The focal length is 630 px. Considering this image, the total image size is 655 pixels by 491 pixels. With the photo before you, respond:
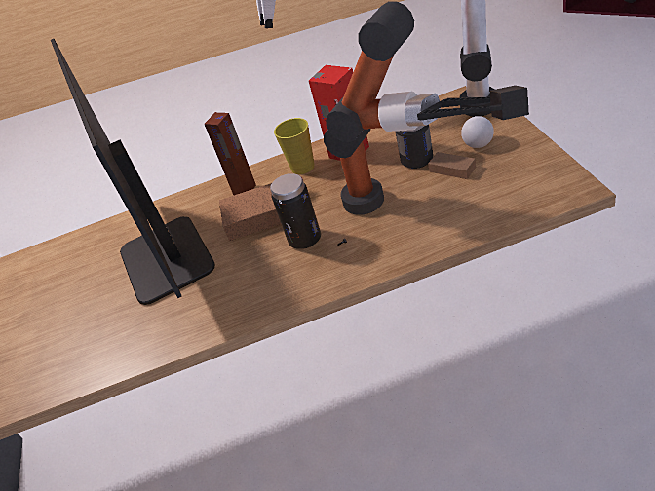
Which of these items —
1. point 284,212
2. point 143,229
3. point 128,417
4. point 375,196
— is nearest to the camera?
point 143,229

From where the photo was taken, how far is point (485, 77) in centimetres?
139.0

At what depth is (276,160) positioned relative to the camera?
1.51 meters

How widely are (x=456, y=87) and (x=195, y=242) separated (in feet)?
5.93

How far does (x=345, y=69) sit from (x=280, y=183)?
31.6 centimetres

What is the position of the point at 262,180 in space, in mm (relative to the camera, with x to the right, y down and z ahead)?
(-151, -151, 1465)

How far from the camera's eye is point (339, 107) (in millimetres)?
1114

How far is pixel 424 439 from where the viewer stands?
5.268 ft

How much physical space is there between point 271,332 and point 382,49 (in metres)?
0.52

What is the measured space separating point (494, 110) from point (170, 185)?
1995 mm

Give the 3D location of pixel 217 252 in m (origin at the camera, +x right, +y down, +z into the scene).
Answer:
(-0.229, 0.015, 1.311)

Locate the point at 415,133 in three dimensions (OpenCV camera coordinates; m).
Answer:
(0.180, -0.229, 1.303)

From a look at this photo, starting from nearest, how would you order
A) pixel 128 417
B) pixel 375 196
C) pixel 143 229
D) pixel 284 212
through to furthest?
pixel 143 229, pixel 284 212, pixel 375 196, pixel 128 417

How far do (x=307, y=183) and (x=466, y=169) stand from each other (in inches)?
13.77

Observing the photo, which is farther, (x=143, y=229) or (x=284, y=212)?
(x=284, y=212)

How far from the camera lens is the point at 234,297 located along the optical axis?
1.20 metres

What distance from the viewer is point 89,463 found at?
1773 millimetres

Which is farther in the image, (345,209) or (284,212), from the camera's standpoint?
(345,209)

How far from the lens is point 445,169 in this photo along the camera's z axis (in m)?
1.32

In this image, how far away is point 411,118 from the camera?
3.425 feet

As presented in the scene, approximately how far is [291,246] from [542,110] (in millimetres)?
1639

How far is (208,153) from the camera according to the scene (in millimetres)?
2854
